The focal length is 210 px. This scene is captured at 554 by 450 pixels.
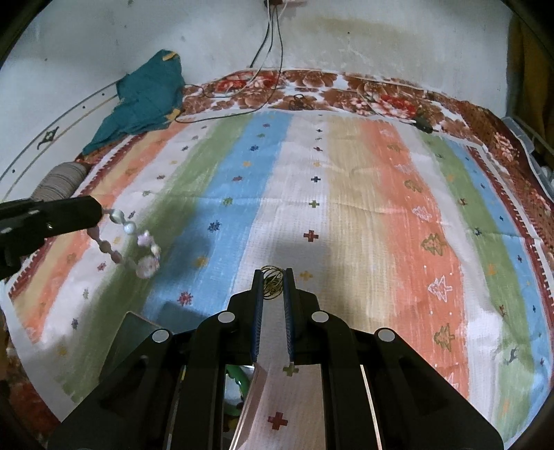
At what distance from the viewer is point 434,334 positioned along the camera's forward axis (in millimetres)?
178

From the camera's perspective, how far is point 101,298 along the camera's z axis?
0.23 metres

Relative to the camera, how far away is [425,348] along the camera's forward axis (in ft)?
0.56

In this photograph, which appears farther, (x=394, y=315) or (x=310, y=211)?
(x=310, y=211)

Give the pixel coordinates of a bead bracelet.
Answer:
(139,246)

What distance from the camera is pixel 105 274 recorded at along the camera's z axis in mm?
256

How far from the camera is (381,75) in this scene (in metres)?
0.66

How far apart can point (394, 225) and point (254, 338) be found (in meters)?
0.28

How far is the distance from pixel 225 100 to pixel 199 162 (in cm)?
42.7

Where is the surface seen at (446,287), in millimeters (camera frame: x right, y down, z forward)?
(232, 83, 213)

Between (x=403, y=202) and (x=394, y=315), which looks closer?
(x=394, y=315)

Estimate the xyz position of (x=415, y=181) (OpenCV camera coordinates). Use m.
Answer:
(0.273, -0.087, 0.348)

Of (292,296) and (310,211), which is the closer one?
(292,296)

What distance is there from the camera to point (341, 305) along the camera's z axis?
221mm

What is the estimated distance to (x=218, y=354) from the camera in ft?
0.20

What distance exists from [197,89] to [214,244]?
2.817 feet

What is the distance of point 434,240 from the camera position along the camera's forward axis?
0.856ft

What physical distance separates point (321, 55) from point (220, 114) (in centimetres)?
50.7
